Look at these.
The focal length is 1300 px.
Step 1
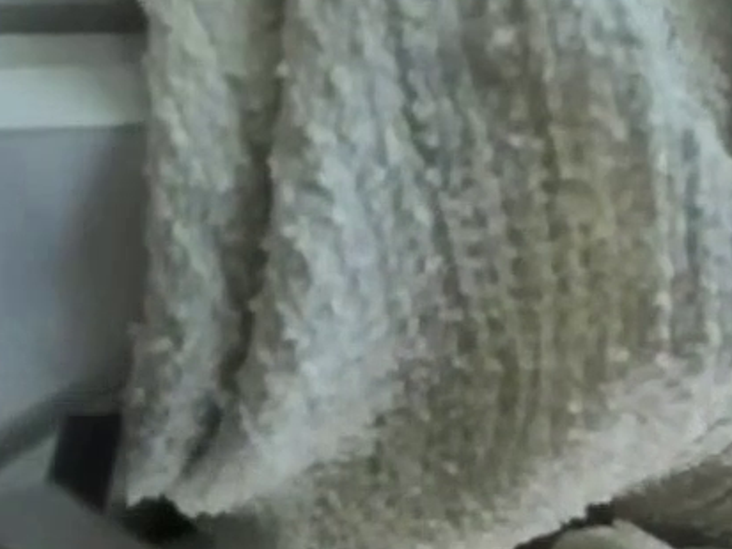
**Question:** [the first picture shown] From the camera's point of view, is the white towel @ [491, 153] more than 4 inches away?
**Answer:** yes

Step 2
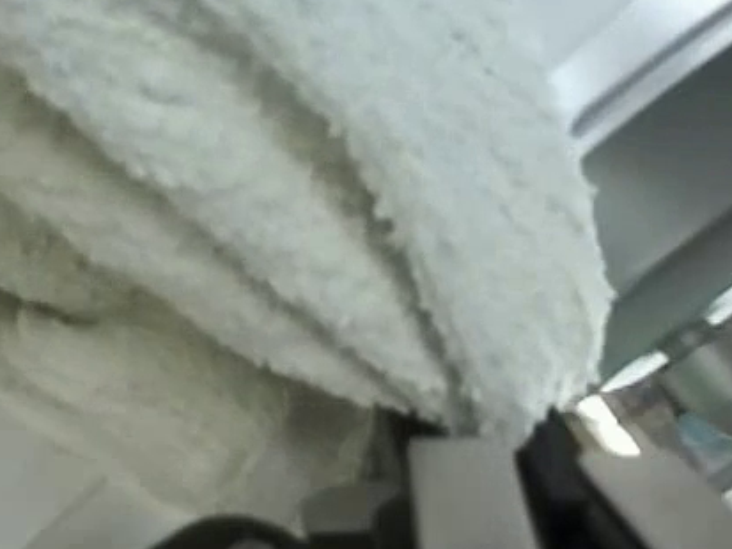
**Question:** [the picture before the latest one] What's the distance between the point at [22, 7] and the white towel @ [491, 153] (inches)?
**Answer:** approx. 2.3 inches

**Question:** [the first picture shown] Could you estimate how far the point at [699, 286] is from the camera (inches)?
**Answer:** approx. 5.6 inches

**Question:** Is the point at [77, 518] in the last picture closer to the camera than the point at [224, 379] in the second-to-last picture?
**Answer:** no

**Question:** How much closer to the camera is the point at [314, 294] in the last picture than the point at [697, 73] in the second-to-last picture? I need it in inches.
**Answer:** 0.8 inches

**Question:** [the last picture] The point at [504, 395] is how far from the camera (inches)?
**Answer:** approx. 5.7 inches

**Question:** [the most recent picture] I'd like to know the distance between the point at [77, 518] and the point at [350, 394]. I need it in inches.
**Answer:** approx. 4.6 inches

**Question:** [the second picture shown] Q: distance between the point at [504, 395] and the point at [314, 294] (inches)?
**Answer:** approx. 1.0 inches

